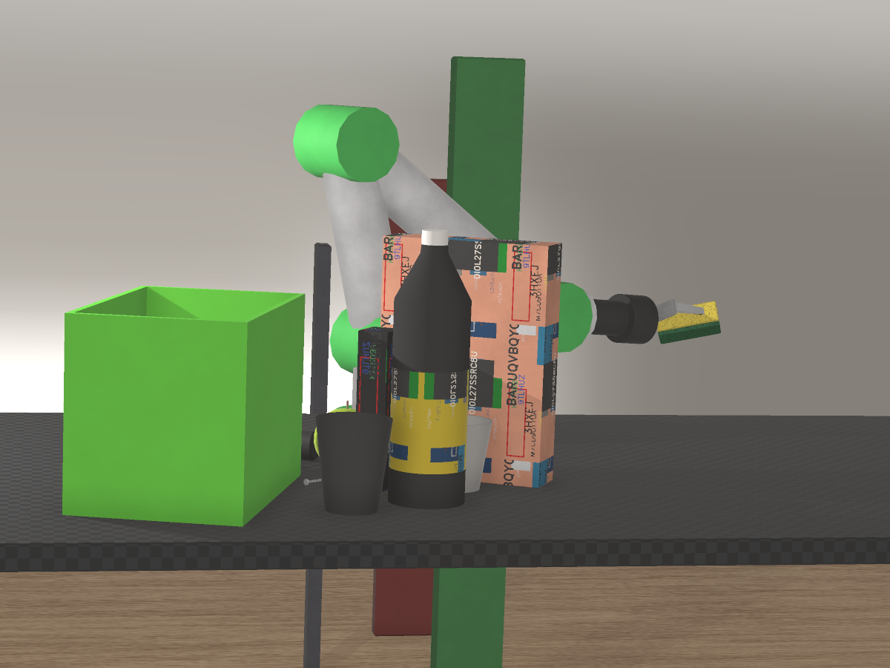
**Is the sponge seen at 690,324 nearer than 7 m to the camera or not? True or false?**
True.

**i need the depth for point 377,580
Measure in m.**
5.29

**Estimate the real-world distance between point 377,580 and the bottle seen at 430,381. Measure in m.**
2.93

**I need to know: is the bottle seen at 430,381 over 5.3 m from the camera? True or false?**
False.

